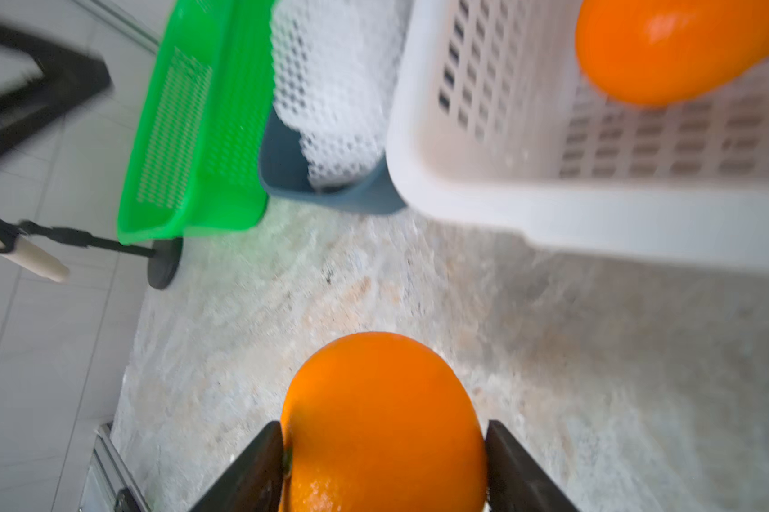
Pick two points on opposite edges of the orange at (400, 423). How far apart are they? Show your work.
Physical size ≈ 5.7 cm
Opposite edges: (281, 423), (478, 423)
Size in pixels = 478 − 281 = 197 px
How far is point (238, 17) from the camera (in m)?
0.33
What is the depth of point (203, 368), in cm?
41.1
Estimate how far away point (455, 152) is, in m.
0.13
